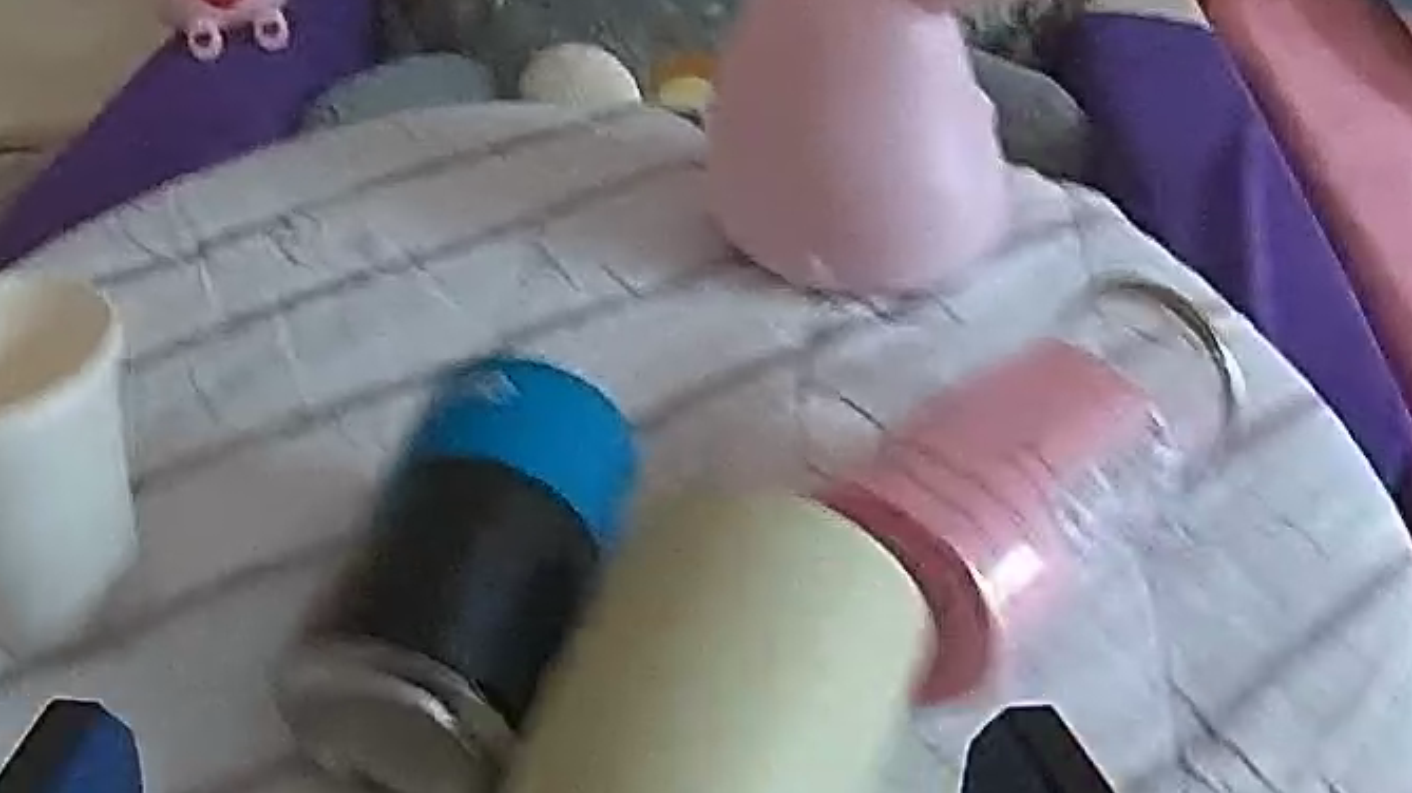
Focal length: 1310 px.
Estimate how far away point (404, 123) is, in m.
0.59
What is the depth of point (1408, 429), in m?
0.61
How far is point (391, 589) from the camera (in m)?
0.29
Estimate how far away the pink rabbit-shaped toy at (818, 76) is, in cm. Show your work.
Real span ≈ 9.8 cm
Opposite edges: (719, 63), (989, 101)
Span in the image = √((989 − 719)² + (101 − 63)²) = 273 px
Distance from the camera = focal length × real span ÷ span in the image = 1310 × 9.8 ÷ 273 = 47.0 cm
